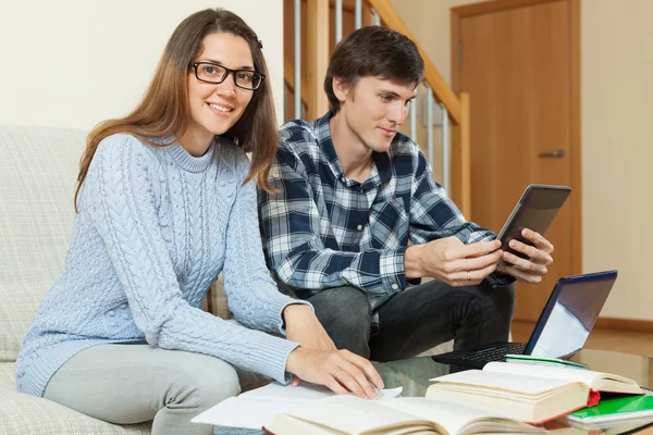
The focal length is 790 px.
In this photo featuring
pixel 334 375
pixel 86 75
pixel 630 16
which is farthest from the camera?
pixel 630 16

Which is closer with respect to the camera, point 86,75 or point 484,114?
point 86,75

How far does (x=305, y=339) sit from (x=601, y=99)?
11.5 ft

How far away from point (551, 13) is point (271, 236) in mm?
3341

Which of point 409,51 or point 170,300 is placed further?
point 409,51

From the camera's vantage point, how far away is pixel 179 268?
1390 millimetres

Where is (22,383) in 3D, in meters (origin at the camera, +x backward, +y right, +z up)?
(-1.31, -0.50, -0.27)

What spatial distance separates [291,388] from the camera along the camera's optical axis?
117 centimetres

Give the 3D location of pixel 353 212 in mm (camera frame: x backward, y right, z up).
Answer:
(-1904, 64, 12)

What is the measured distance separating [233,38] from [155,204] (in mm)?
333

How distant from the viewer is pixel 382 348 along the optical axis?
1896 mm

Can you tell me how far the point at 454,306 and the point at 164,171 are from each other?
0.76m

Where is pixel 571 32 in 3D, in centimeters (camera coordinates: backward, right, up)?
(-447, 138, 104)

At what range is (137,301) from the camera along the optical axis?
124 cm

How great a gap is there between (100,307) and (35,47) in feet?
3.08

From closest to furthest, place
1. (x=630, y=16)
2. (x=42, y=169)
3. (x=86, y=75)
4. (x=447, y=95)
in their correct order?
1. (x=42, y=169)
2. (x=86, y=75)
3. (x=447, y=95)
4. (x=630, y=16)

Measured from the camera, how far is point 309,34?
2.81 meters

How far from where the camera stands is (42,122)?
6.61ft

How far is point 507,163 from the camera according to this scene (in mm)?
4691

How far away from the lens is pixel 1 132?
1.71 m

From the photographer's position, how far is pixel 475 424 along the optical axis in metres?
0.92

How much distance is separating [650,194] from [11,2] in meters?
3.39

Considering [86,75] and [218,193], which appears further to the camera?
[86,75]
